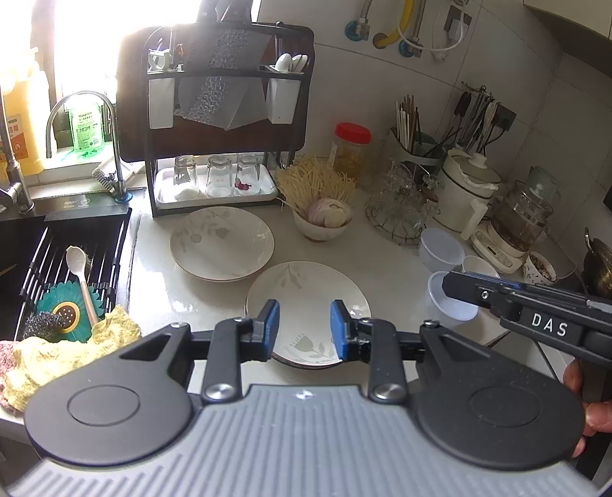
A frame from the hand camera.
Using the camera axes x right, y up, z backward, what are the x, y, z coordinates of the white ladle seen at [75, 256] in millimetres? (-482, -35, -457)
